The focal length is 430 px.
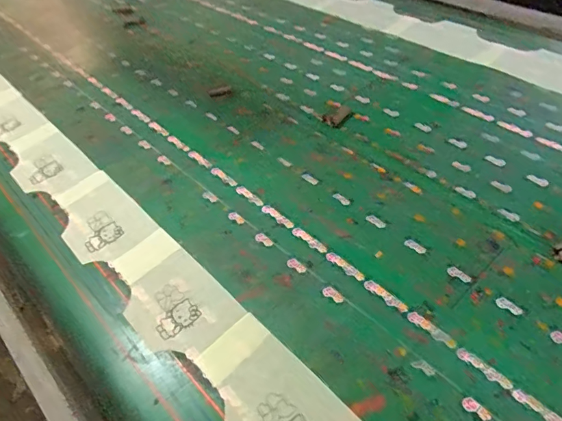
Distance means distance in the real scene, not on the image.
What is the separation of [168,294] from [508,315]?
50.5 centimetres

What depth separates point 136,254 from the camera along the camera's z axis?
0.745 m

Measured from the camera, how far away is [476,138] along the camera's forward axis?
0.848 meters

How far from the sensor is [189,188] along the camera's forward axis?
84.4 cm

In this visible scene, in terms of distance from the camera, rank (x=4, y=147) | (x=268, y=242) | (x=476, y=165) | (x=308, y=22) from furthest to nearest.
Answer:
(x=308, y=22) → (x=4, y=147) → (x=476, y=165) → (x=268, y=242)

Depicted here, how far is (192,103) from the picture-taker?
3.446ft

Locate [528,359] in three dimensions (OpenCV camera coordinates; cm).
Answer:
(32.9, 19.9, 56.9)

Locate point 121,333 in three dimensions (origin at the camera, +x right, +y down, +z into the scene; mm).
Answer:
(-245, 190, 656)

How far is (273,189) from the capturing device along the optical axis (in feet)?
2.643

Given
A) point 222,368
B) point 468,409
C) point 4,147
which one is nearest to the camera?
point 468,409

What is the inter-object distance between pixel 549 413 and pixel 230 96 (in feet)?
2.998

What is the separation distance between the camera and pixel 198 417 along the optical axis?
1.799ft

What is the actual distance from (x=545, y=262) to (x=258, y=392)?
46.8cm

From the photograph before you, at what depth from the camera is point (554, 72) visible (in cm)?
97.3

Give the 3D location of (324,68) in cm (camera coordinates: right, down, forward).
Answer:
(11.0, -35.8, 107.3)

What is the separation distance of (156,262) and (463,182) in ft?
1.832

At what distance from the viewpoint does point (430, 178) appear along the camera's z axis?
0.784 meters

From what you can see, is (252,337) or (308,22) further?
(308,22)

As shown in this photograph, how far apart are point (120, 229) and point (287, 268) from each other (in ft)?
1.079

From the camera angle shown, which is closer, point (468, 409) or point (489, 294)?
point (468, 409)

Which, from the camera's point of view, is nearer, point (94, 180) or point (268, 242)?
point (268, 242)

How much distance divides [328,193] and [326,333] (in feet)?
0.881

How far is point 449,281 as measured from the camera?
64.6 cm
